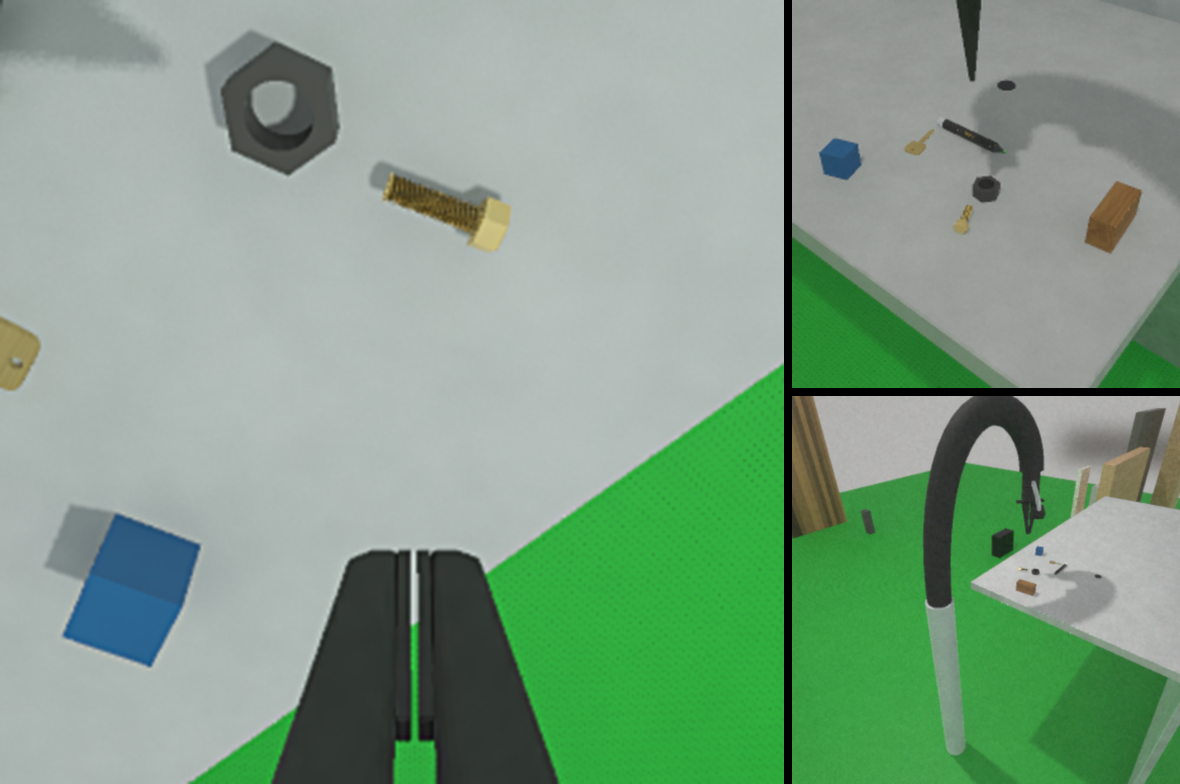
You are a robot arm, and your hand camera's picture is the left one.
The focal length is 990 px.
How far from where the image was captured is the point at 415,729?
158.3 cm

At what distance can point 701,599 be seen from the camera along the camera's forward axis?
1.426 metres

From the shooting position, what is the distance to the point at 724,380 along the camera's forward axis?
0.289m

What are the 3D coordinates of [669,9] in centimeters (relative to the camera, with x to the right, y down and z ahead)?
(6.6, -9.2, 23.6)

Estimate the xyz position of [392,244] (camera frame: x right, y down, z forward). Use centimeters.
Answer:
(0.0, -4.0, 27.0)

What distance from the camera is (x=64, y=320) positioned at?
285 millimetres

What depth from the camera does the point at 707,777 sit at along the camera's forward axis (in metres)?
1.629

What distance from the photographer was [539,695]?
153.8 centimetres

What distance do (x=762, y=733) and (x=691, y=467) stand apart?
0.558 metres

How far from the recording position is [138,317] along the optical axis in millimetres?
284

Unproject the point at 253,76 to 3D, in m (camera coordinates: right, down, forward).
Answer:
(-0.033, -0.074, 0.235)

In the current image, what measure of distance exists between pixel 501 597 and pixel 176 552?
3.819 feet

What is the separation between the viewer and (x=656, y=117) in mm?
250

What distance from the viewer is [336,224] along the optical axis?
0.267m
